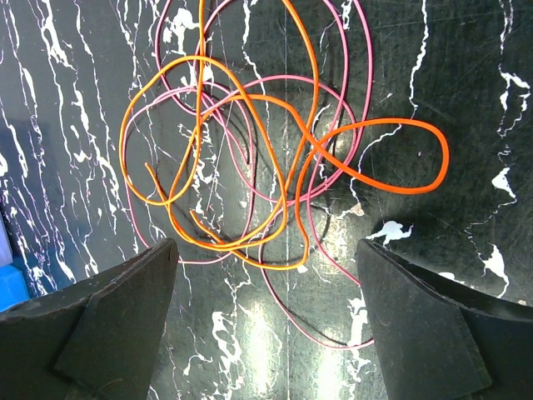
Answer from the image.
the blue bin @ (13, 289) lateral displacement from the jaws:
32.2 centimetres to the left
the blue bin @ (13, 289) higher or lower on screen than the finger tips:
lower
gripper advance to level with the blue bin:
10.0 centimetres
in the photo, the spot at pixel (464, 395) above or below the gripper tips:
below
